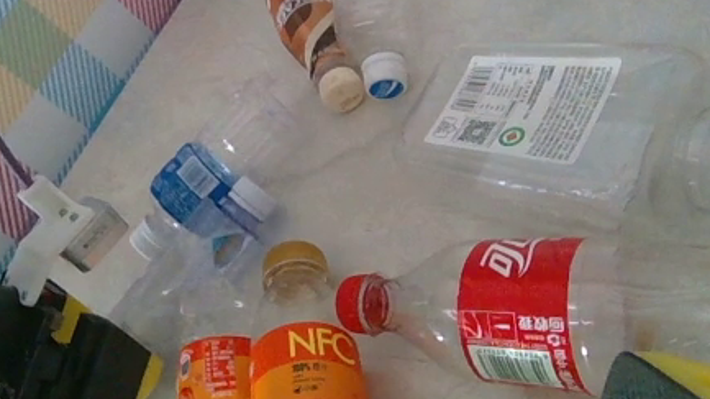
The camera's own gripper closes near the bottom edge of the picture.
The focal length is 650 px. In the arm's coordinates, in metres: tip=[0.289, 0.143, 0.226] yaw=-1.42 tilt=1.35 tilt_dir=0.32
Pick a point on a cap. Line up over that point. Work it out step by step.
Cap: pixel (384, 71)
Spot straight below the gripper: below the image
Offset right in the image ≈ -0.047 m
Offset up in the image ≈ 0.325 m
Image right, in the arm's axes = (cos(yaw), sin(yaw)) = (cos(-1.42), sin(-1.42)) = (0.150, -0.989)
Image up, in the arm's axes = (-sin(yaw), cos(yaw)) = (0.989, 0.150)
Move = offset right × image right + offset up × image up = -0.047 × (0.150, -0.989) + 0.325 × (0.989, 0.150) = (0.314, 0.095) m
New position = tip + move = (0.289, 0.143) + (0.314, 0.095) = (0.603, 0.238) m
Length of the move = √(0.314² + 0.095²) = 0.328 m
Already lined up (within 0.02 m)? 0.328 ≥ 0.02, so no
